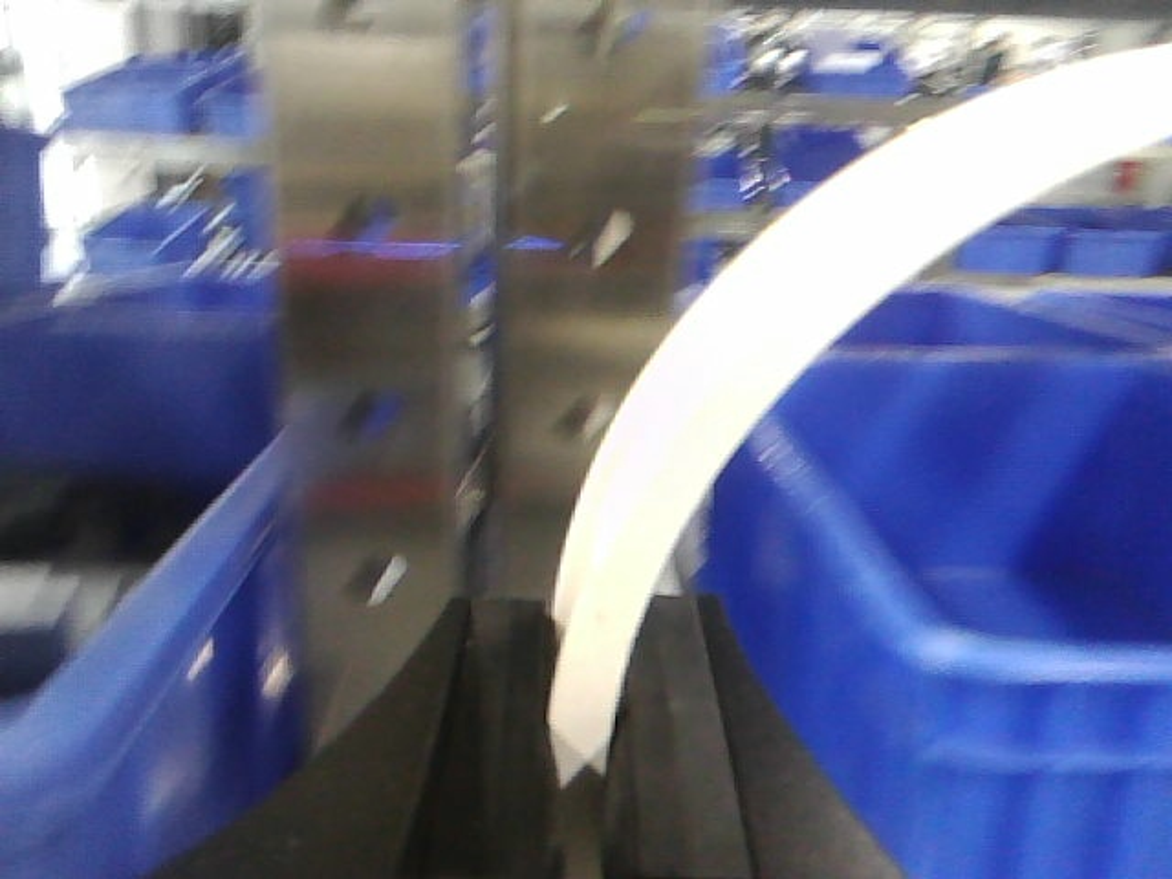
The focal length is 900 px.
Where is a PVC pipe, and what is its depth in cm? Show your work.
Location: (770, 310)
Edge pixels: (557, 625), (1075, 62)
Size in pixels = sqrt((1075 - 557)**2 + (625 - 62)**2) = 765 px
Real size ~ 8.2 cm
Distance from the camera = focal length * real size / size in pixels = 900 * 8.2 / 765 = 9.6 cm
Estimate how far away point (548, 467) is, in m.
0.27
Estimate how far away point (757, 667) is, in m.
0.42
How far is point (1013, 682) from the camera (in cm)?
23.9
